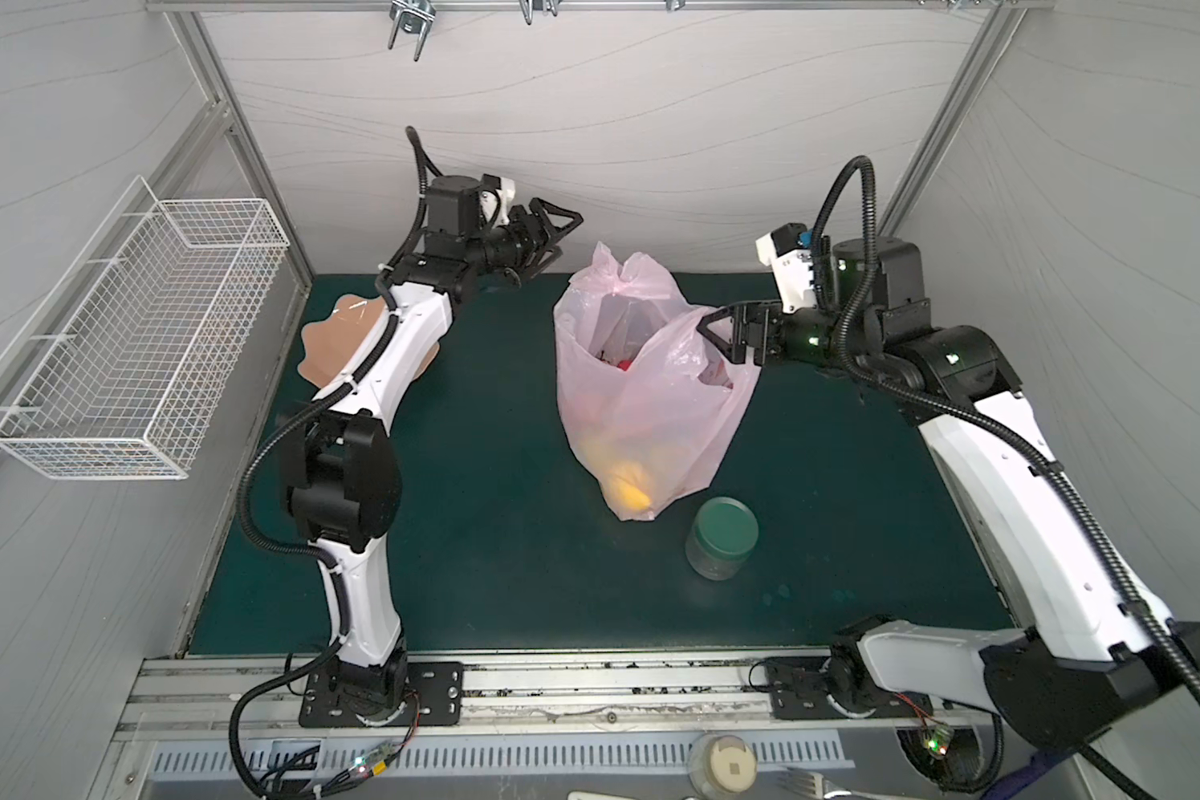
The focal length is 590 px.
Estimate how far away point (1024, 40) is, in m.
0.868
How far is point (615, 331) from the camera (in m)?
1.023
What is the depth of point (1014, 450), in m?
0.430
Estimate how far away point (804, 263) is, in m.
0.610
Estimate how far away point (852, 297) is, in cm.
52.2
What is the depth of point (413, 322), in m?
0.600
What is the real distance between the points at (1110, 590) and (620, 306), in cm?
71.9
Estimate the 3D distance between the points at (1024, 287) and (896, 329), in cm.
52.4
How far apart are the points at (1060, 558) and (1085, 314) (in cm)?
51.0
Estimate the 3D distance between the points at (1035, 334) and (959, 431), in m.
0.543
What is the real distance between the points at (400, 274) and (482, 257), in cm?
12.1
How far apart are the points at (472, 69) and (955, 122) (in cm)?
80.8
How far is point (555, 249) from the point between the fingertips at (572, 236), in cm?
3.8
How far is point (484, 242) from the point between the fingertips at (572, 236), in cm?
15.3
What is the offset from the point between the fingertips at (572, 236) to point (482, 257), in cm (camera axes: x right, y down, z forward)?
-11.4, 4.3, -10.4
